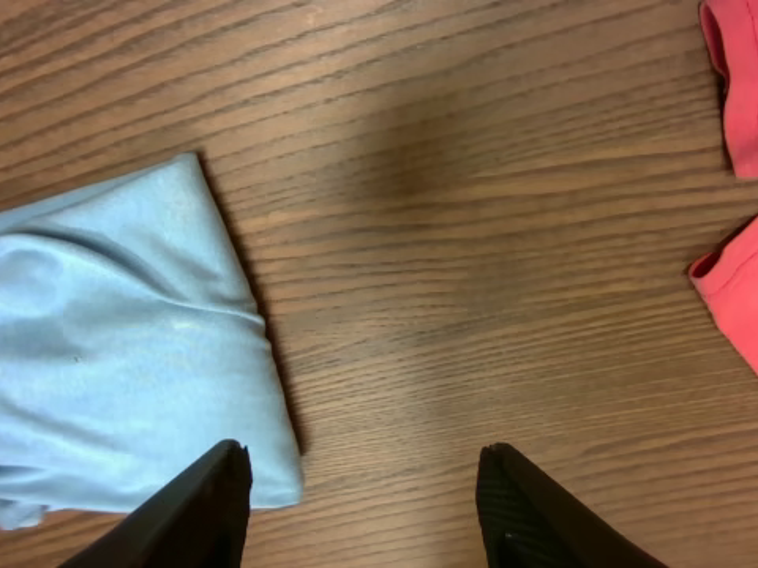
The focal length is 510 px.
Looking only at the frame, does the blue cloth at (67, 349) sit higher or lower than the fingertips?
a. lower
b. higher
b
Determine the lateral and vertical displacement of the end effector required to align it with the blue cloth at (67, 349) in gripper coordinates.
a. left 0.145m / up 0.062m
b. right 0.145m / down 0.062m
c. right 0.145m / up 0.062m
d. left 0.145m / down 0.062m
d
